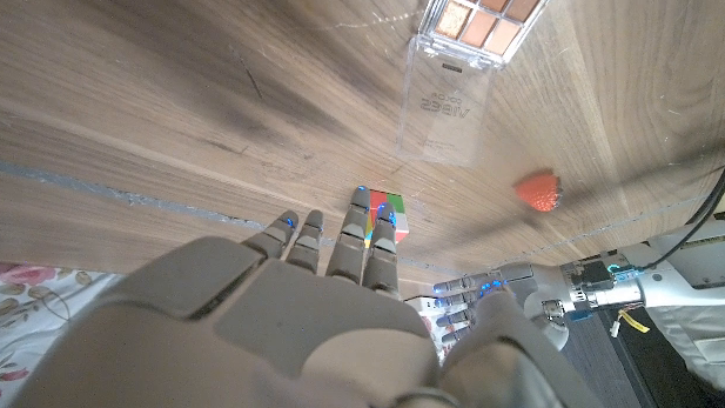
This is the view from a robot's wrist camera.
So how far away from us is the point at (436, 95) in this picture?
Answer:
21.4 cm.
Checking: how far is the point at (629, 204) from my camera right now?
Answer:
43.3 cm.
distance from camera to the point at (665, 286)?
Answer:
30.3 cm.
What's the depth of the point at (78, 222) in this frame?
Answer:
30.5 cm.
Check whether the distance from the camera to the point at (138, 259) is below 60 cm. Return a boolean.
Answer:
True
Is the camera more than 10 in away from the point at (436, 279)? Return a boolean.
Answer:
True
